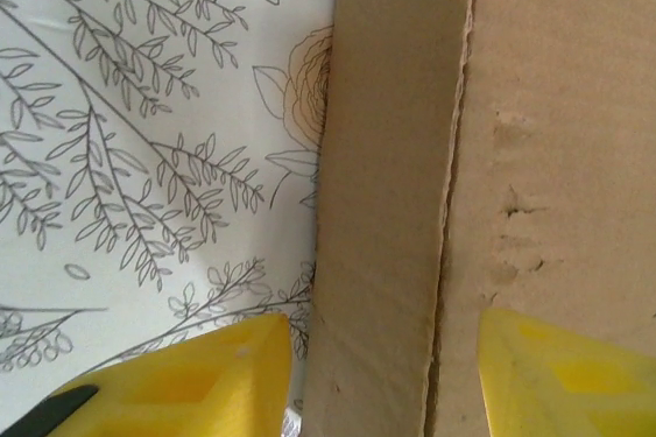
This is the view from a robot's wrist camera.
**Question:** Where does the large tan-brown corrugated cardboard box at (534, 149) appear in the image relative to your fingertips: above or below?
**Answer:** above

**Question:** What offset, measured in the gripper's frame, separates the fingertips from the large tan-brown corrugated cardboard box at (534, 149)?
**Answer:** right 0.037 metres, up 0.027 metres and forward 0.033 metres

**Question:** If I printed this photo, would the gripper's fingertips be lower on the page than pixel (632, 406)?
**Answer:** no

